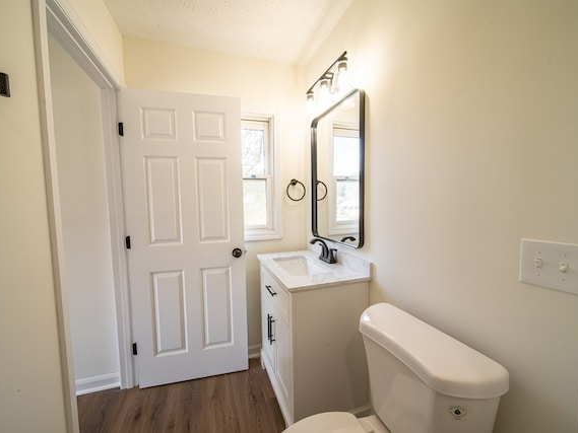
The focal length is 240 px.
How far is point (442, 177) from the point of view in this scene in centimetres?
96

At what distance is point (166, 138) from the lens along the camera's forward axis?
1.61m

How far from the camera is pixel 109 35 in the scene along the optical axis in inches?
55.3

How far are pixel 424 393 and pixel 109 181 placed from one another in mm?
1903

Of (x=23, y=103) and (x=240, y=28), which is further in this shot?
(x=240, y=28)

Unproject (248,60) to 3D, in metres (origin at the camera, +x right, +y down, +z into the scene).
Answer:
(-0.33, -1.24, 1.93)

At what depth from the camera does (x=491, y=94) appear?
0.79 m

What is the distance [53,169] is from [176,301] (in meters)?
1.19

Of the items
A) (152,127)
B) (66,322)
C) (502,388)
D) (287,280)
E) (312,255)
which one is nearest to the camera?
(502,388)

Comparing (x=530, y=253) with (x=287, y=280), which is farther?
(x=287, y=280)

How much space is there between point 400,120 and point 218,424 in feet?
6.29

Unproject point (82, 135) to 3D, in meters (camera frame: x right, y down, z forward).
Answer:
(-1.32, -0.52, 1.52)

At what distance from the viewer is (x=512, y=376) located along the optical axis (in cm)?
77

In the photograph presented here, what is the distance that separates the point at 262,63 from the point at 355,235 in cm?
156

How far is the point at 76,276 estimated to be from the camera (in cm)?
158

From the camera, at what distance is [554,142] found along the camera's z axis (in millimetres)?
657

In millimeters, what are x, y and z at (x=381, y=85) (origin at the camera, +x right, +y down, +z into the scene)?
(461, -656, 1240)

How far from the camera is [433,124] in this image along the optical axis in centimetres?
99

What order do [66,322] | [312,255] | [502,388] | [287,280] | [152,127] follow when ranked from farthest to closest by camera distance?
[312,255], [152,127], [287,280], [66,322], [502,388]

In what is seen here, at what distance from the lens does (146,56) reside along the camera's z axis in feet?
5.59

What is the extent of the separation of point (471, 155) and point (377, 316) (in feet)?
2.20

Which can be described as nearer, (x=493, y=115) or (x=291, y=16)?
(x=493, y=115)

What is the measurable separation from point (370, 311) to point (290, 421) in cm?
84
